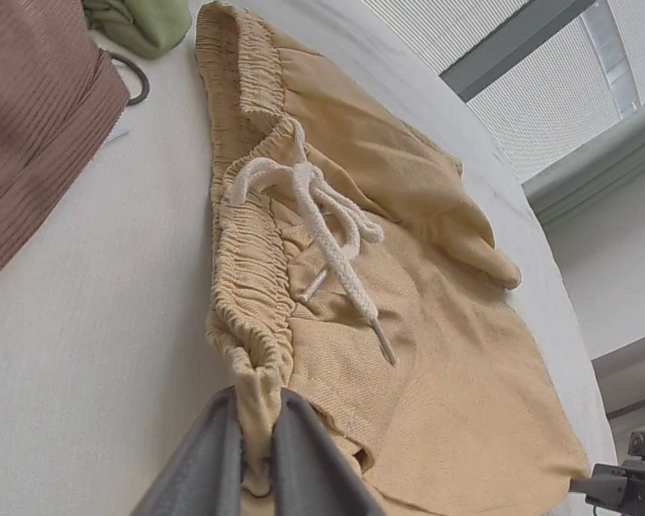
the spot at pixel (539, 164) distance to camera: 175.0 cm
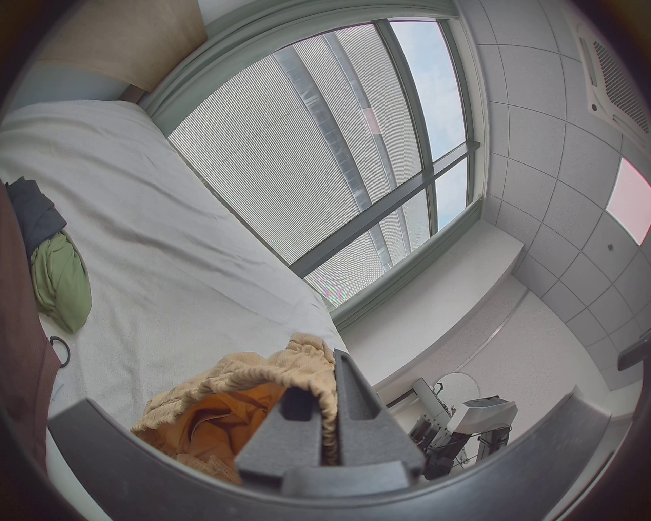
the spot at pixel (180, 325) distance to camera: 27.6 cm
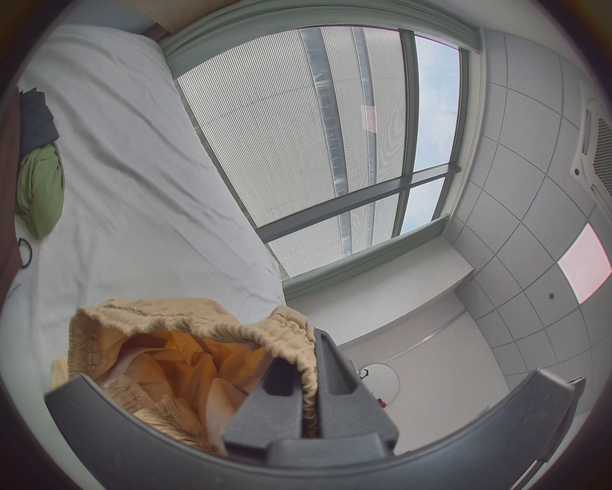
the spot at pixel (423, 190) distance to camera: 179.6 cm
